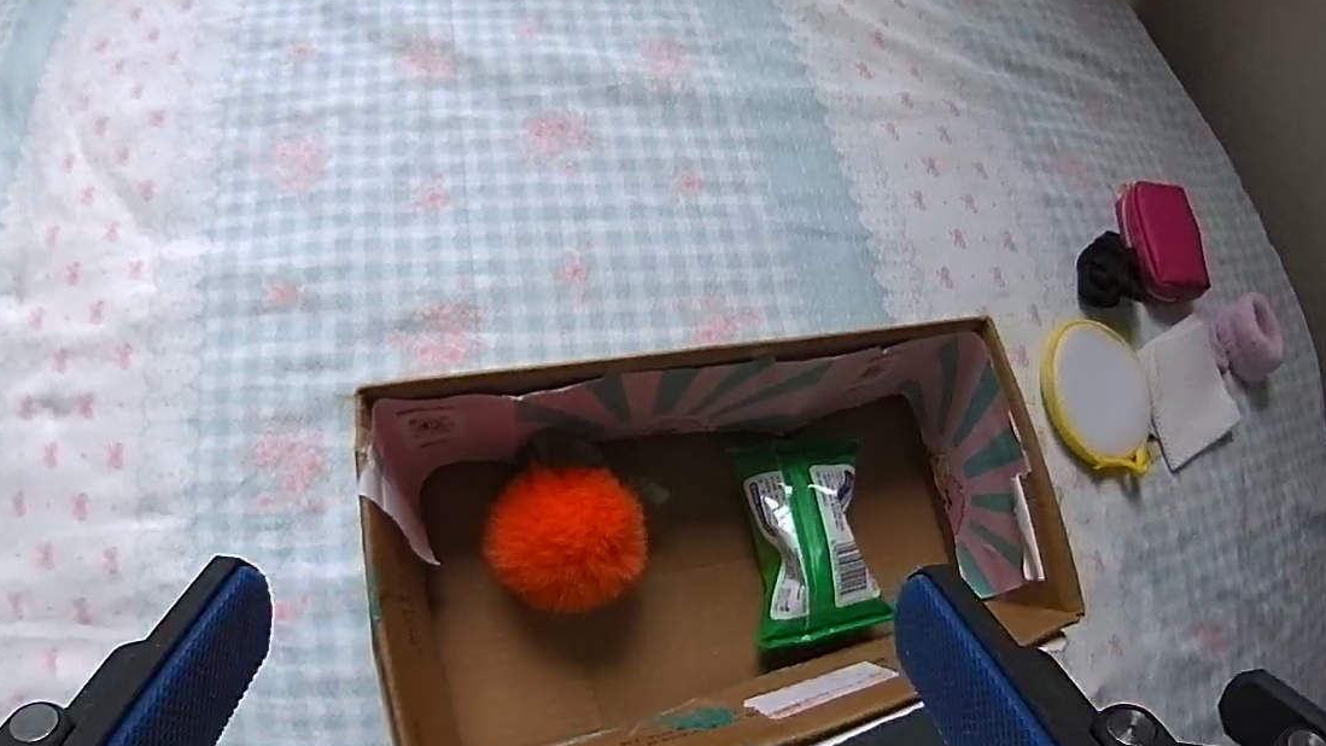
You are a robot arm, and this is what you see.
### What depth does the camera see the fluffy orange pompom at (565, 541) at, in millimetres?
roughly 317 millimetres

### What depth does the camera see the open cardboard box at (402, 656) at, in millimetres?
roughly 269 millimetres

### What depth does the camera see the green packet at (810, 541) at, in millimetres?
roughly 351 millimetres

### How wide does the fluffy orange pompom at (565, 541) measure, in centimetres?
roughly 7.4 centimetres

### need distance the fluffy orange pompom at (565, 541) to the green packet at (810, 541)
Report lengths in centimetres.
roughly 12.6 centimetres

